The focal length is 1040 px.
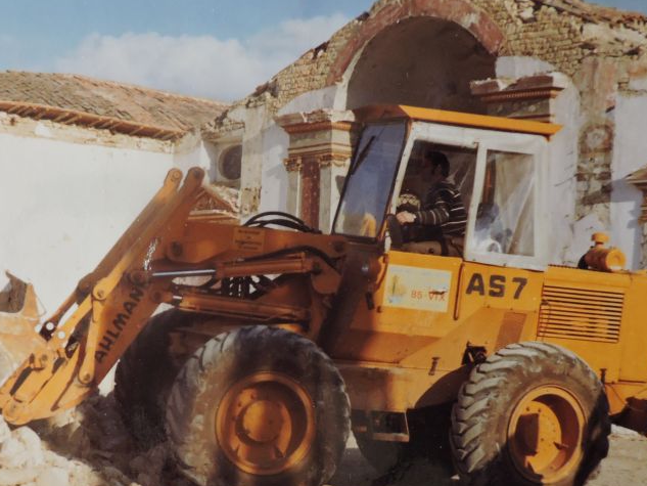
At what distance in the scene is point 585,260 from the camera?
8489mm

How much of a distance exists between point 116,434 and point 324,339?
179cm

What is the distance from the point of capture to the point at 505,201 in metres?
7.47

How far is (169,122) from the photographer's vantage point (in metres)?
20.0

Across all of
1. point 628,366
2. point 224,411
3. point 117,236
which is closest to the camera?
point 224,411

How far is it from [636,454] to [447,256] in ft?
15.0

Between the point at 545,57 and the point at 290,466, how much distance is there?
8697 millimetres

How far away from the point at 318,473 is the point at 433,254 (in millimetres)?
1742

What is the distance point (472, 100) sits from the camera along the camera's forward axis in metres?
17.1

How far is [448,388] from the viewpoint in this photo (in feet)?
24.7

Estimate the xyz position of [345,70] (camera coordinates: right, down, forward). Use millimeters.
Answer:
(343, -2693, 16360)

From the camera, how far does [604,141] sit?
43.4ft

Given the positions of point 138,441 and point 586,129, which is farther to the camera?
point 586,129

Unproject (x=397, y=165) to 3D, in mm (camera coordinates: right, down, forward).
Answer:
(501, -531, 7186)

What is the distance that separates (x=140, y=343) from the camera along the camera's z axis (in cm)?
806

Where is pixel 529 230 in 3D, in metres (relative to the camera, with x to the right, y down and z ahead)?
(1.47, -0.09, 7.56)

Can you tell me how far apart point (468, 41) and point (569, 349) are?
945 centimetres

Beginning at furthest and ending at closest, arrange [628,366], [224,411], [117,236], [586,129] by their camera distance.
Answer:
[117,236], [586,129], [628,366], [224,411]

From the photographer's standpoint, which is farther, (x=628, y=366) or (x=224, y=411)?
(x=628, y=366)

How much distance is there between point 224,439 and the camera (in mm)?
6621

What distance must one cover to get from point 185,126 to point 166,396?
12462 millimetres

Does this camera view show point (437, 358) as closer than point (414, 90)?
Yes

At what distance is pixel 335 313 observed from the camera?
738 centimetres
